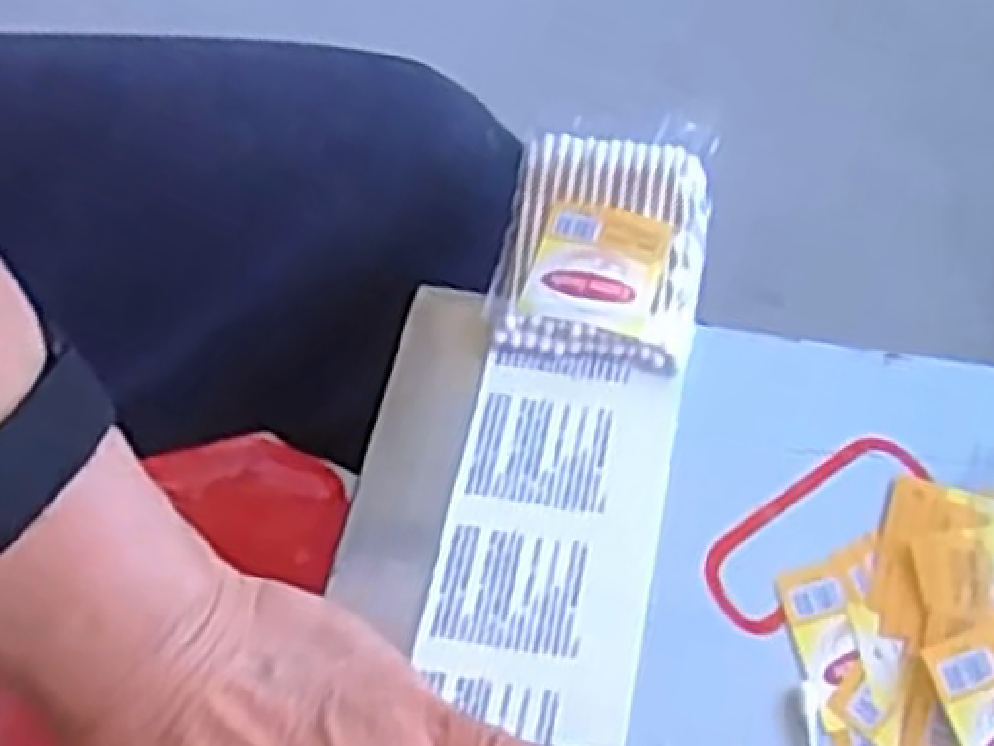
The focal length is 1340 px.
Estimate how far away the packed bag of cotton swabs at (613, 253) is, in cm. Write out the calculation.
Edge pixels: (620, 139), (586, 354)
Physical size: about 6.8 cm
Size in the image = sqrt((620 - 586)^2 + (354 - 139)^2) = 218 px
Depth = focal length * physical size / size in the image = 1340 * 6.8 / 218 = 41.8 cm
